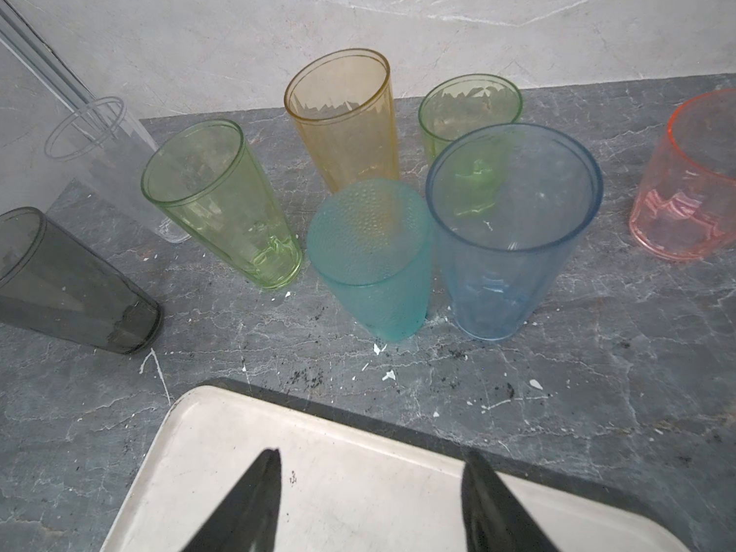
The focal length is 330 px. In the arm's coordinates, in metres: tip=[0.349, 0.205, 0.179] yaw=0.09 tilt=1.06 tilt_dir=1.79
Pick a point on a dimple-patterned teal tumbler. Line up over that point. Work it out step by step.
Dimple-patterned teal tumbler: pixel (369, 242)
Going straight down, the gripper lands at: (418, 487)
Offset right in the image: about -0.009 m
Offset up in the image: about 0.117 m
Image right, in the arm's axes = (cos(yaw), sin(yaw)) = (cos(0.09), sin(0.09)) = (0.996, 0.090)
Image up, in the arm's axes = (-sin(yaw), cos(yaw)) = (-0.090, 0.996)
Move = offset right * image right + offset up * image up = -0.009 * (0.996, 0.090) + 0.117 * (-0.090, 0.996) = (-0.019, 0.116) m
New position = tip + move = (0.349, 0.205) + (-0.019, 0.116) = (0.330, 0.321) m
Length of the move = sqrt((-0.019)^2 + 0.116^2) = 0.118 m
Lined up before the move (within 0.02 m)? 0.118 >= 0.02, so no
